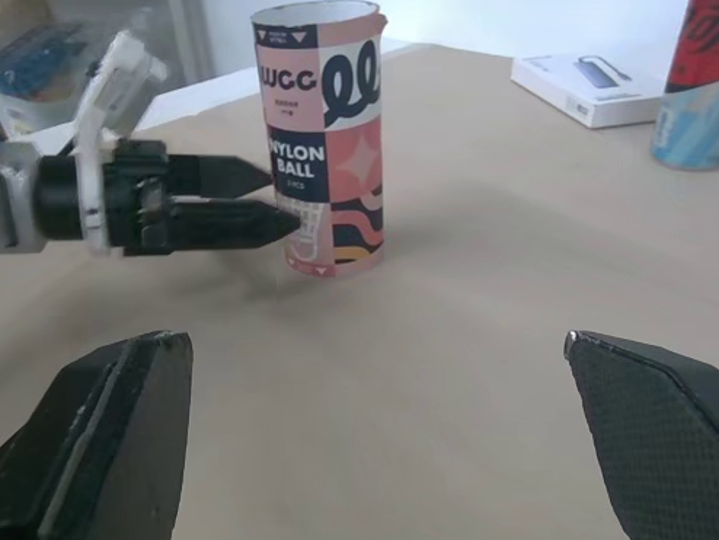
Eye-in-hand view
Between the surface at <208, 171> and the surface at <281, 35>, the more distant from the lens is the surface at <208, 171>.
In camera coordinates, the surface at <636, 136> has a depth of five hundred nineteen millimetres.
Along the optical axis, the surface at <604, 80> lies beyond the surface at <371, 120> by two hundred sixty-two millimetres.
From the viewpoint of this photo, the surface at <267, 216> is three hundred fourteen millimetres away.
